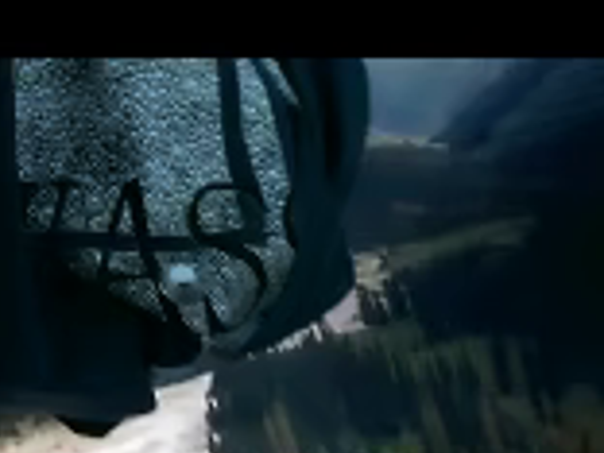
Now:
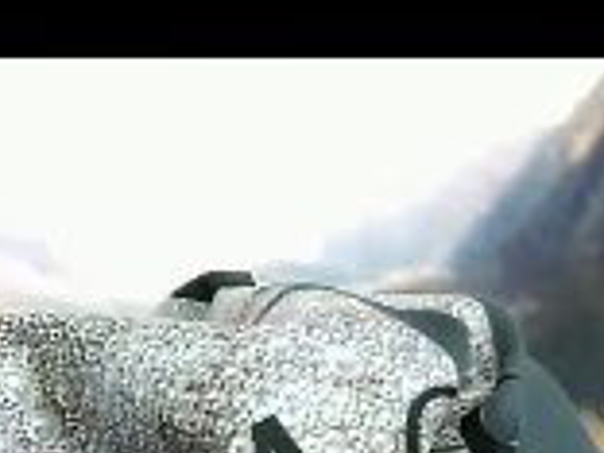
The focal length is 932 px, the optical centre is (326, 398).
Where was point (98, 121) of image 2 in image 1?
out of view
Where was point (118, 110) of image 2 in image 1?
out of view
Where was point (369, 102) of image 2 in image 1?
out of view
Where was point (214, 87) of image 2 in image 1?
out of view
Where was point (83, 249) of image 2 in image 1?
out of view
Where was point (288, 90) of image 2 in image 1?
out of view
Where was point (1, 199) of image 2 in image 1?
out of view
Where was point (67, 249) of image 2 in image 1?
out of view
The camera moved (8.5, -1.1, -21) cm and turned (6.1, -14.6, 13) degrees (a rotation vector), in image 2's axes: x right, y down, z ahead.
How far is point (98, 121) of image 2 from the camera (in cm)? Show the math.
In image 1: out of view, so can't triangulate
Estimated depth ~ 63.9 cm
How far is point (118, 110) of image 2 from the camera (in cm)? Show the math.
In image 1: out of view, so can't triangulate
Estimated depth ~ 64.5 cm
